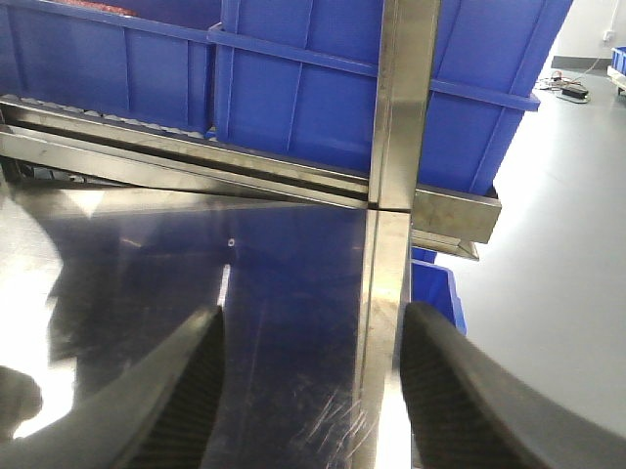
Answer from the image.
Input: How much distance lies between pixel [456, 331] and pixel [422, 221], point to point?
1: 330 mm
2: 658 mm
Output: 2
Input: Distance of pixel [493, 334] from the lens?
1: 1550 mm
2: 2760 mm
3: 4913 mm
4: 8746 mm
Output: 1
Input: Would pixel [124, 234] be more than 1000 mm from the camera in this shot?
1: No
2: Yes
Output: 1
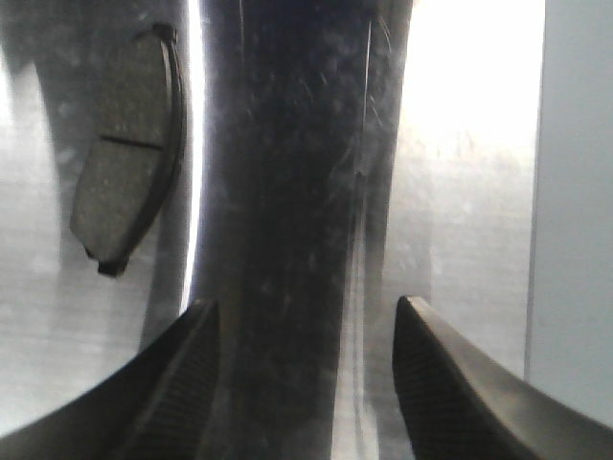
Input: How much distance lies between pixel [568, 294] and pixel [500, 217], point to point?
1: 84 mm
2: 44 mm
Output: 2
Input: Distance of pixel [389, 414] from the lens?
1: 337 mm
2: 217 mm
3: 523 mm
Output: 2
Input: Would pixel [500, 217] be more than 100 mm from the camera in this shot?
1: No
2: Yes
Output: 2
